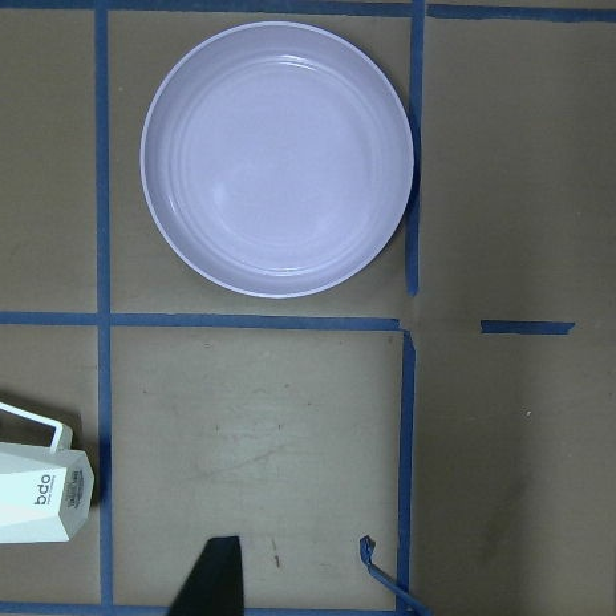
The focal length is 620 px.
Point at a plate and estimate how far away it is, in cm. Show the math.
Position in the image: (278, 159)
Edges: (141, 159), (412, 159)
Size in pixels = 412 - 141 = 271 px
True size ≈ 20.0 cm
Depth = focal length × true size / size in pixels = 620 × 20.0 / 271 = 45.8 cm
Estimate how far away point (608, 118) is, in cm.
47.5
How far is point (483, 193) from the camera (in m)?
0.478
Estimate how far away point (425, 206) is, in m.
0.479
